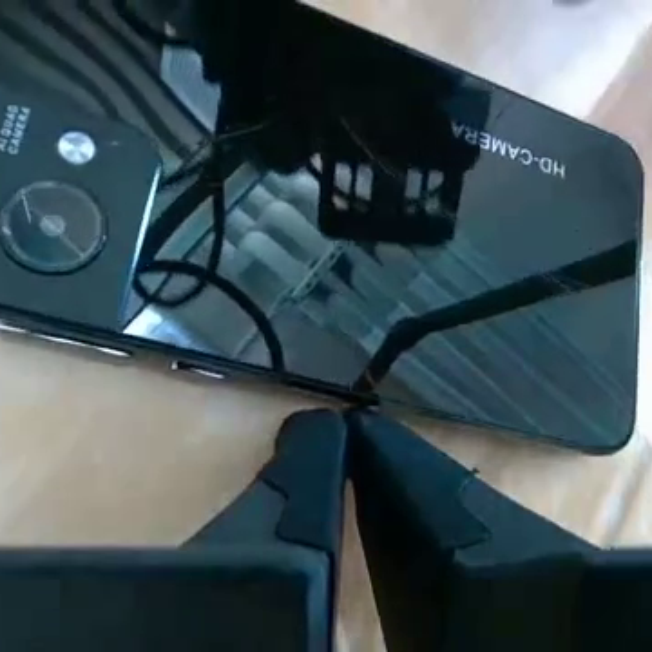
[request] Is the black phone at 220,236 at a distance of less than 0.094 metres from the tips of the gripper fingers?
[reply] yes
